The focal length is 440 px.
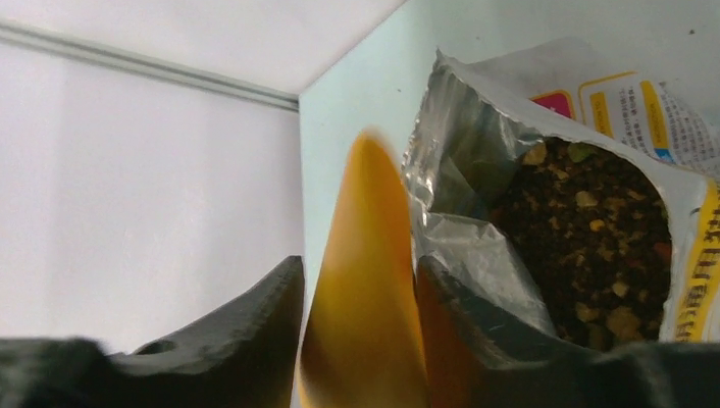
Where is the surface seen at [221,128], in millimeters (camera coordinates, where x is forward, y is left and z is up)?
(924, 290, 159)

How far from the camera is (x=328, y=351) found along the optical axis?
0.415 feet

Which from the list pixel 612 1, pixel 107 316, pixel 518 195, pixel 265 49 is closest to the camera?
pixel 518 195

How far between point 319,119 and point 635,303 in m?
0.739

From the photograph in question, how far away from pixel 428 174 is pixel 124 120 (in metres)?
0.748

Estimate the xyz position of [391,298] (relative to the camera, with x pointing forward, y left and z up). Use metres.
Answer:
(0.130, -0.009, -0.028)

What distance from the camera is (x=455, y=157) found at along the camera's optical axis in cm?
26.2

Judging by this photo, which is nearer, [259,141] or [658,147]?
[658,147]

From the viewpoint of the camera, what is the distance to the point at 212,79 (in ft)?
2.995

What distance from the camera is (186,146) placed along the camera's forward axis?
2.854ft

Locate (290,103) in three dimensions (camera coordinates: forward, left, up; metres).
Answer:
(1.016, 0.161, 0.231)

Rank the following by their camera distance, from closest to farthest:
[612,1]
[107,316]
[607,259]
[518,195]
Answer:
[607,259], [518,195], [612,1], [107,316]

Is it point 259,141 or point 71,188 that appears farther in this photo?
point 259,141

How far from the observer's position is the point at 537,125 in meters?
0.188

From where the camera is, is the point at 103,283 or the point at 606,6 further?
the point at 103,283

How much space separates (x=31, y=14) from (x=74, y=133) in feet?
0.633

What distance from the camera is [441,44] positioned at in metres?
0.648

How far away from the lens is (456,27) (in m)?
0.626

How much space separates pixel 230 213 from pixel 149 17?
0.377 meters

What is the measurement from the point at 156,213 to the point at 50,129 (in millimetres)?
218

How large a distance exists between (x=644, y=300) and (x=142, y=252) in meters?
0.762

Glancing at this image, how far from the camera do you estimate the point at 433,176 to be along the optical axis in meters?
0.250

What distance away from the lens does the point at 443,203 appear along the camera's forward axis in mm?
262
